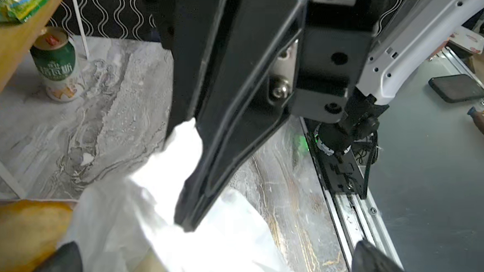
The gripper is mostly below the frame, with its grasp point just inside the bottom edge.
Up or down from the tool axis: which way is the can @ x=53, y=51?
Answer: down
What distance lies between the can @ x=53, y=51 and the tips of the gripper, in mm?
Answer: 440mm
